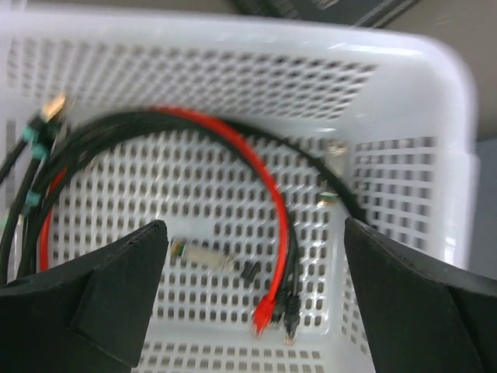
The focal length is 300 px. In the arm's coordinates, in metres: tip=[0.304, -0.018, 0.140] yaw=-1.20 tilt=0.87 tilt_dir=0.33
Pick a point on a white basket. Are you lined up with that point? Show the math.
White basket: at (233, 39)
Where the gripper would land if lowered vertically: (250, 208)
Offset right in the image ≈ -0.010 m
Offset up in the image ≈ 0.097 m
Image right, in the arm's axes = (cos(yaw), sin(yaw)) = (cos(-1.20), sin(-1.20)) = (0.362, -0.932)
Image up, in the arm's axes = (-sin(yaw), cos(yaw)) = (0.932, 0.362)
Move = offset right × image right + offset up × image up = -0.010 × (0.362, -0.932) + 0.097 × (0.932, 0.362) = (0.087, 0.044) m
New position = tip + move = (0.304, -0.018) + (0.087, 0.044) = (0.391, 0.026) m
Distance to move = √(0.087² + 0.044²) = 0.097 m
Lined up (within 0.02 m)? 0.097 ≥ 0.02, so no
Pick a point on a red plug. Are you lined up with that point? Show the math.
Red plug: at (264, 317)
Where the gripper would land if lowered vertically: (250, 208)
Offset right in the image ≈ 0.011 m
Offset up in the image ≈ -0.091 m
Image right, in the arm's axes = (cos(yaw), sin(yaw)) = (cos(-1.20), sin(-1.20)) = (0.362, -0.932)
Image up, in the arm's axes = (-sin(yaw), cos(yaw)) = (0.932, 0.362)
Move = offset right × image right + offset up × image up = 0.011 × (0.362, -0.932) + (-0.091) × (0.932, 0.362) = (-0.081, -0.043) m
New position = tip + move = (0.304, -0.018) + (-0.081, -0.043) = (0.223, -0.061) m
Distance to move = √((-0.081)² + (-0.043)²) = 0.092 m
Lined up (within 0.02 m)? 0.092 ≥ 0.02, so no
